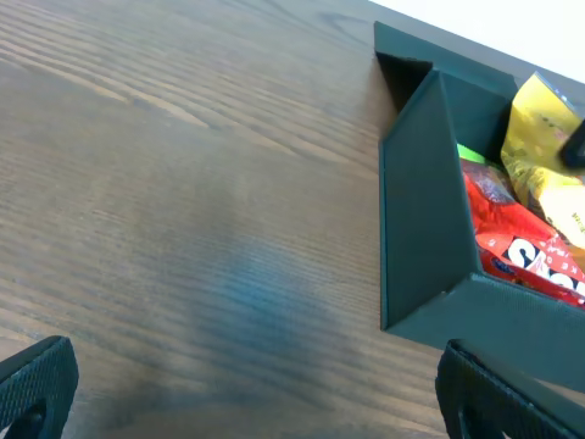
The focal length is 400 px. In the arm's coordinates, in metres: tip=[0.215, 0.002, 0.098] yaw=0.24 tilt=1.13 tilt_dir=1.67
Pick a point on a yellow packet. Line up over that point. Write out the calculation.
Yellow packet: at (574, 200)
Spot straight below the gripper: (183, 434)
Gap right in the picture: about 0.236 m
Gap up in the picture: about 0.140 m
Picture right, in the arm's axes = (cos(yaw), sin(yaw)) = (cos(0.24), sin(0.24)) = (0.971, 0.238)
Picture up, in the arm's axes = (-sin(yaw), cos(yaw)) = (-0.238, 0.971)
Move = gap right * picture right + gap up * picture up = 0.236 * (0.971, 0.238) + 0.140 * (-0.238, 0.971) = (0.196, 0.192) m
Target = tip + move = (0.215, 0.002) + (0.196, 0.192) = (0.411, 0.194) m
Length of the move = sqrt(0.196^2 + 0.192^2) = 0.274 m
Lined up to begin with (within 0.02 m)? 0.274 >= 0.02, so no
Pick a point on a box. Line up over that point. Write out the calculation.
Box: at (447, 303)
Spot straight below the gripper: (183, 434)
Gap right in the picture: about 0.121 m
Gap up in the picture: about 0.058 m
Picture right, in the arm's axes = (cos(yaw), sin(yaw)) = (cos(0.24), sin(0.24)) = (0.971, 0.238)
Picture up, in the arm's axes = (-sin(yaw), cos(yaw)) = (-0.238, 0.971)
Move = gap right * picture right + gap up * picture up = 0.121 * (0.971, 0.238) + 0.058 * (-0.238, 0.971) = (0.104, 0.085) m
Target = tip + move = (0.215, 0.002) + (0.104, 0.085) = (0.319, 0.087) m
Length of the move = sqrt(0.104^2 + 0.085^2) = 0.134 m
Lined up to begin with (within 0.02 m)? 0.134 >= 0.02, so no
